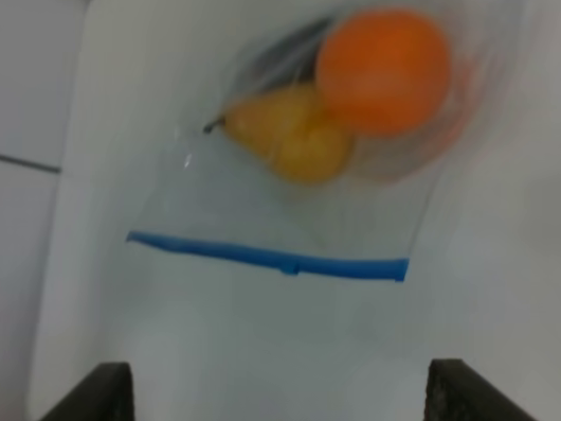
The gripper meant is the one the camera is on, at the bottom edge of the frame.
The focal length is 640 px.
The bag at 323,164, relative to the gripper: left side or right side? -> right
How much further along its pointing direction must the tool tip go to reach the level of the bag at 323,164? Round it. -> 33cm
